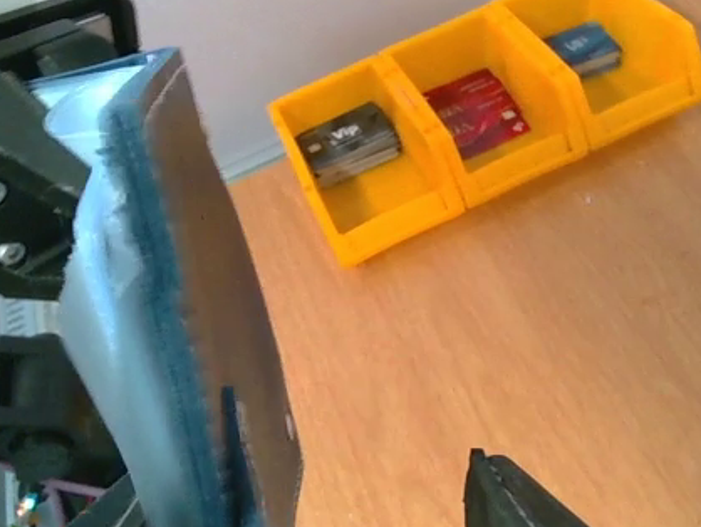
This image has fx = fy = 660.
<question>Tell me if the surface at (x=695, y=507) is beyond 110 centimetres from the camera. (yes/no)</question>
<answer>No.</answer>
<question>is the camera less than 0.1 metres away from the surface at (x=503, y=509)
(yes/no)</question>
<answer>Yes.</answer>
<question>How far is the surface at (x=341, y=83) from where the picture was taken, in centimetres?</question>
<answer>64.3</answer>
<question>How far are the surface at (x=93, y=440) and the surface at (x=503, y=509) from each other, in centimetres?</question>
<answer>45.3</answer>
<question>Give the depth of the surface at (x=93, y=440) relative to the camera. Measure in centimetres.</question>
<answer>47.0</answer>
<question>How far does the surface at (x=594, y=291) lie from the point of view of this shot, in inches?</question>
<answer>21.3</answer>
